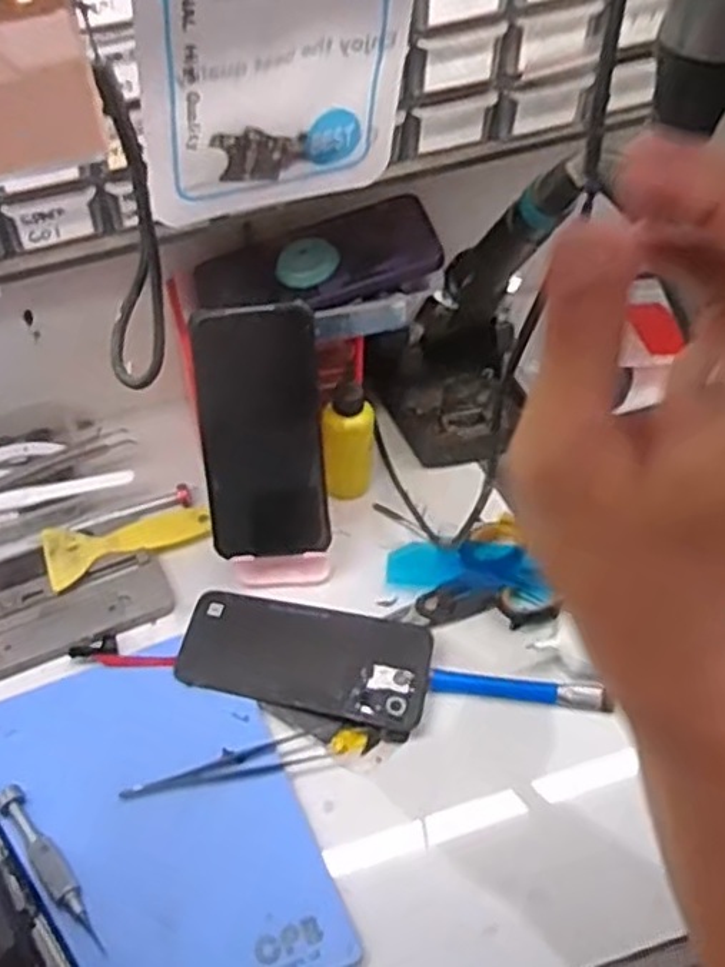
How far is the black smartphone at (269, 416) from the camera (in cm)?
57.3
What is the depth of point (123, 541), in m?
0.636
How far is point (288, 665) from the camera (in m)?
0.572
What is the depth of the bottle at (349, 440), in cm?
64.4
